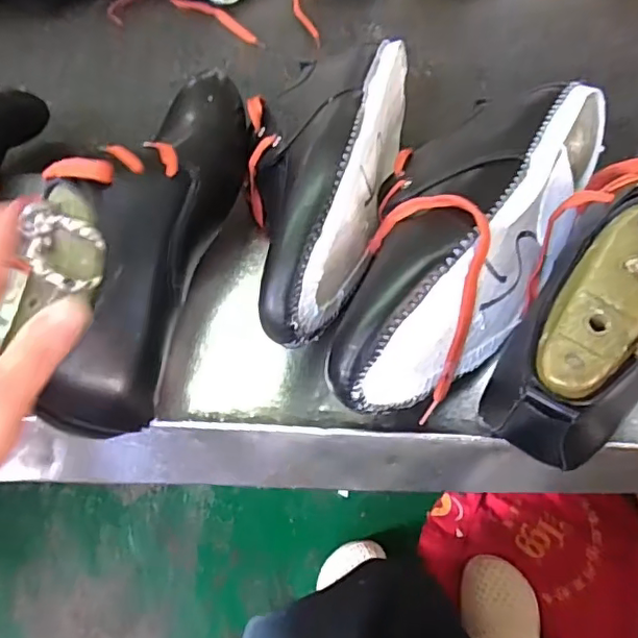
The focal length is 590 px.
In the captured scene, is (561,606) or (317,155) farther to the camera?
(561,606)

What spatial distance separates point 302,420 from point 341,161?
0.517 ft

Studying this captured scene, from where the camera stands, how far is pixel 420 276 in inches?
12.40

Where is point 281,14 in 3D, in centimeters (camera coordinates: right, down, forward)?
(-4.2, -34.5, 67.2)

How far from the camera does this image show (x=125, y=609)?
3.026 feet

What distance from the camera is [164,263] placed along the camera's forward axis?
0.357m

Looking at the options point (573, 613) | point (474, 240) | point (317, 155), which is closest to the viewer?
point (474, 240)

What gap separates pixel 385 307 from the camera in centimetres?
31.3

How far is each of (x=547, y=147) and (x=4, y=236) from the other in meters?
0.321

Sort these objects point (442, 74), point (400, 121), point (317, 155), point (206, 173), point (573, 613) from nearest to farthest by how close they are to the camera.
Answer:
1. point (317, 155)
2. point (206, 173)
3. point (400, 121)
4. point (442, 74)
5. point (573, 613)

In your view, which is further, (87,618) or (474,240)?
(87,618)

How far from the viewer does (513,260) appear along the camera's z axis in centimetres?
35.8

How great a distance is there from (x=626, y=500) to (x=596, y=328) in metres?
0.792

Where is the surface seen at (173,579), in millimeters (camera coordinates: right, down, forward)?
(-232, 415, 948)

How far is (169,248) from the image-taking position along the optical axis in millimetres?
360

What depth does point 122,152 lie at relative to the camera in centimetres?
34.6

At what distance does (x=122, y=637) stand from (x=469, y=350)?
0.814 meters

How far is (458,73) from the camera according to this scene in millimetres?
593

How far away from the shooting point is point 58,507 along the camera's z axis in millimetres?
1026

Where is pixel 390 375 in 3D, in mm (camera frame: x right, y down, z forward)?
(38, 30, 318)

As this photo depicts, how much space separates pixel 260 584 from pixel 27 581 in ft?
1.235

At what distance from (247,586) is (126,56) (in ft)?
2.590

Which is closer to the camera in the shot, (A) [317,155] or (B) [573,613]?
(A) [317,155]
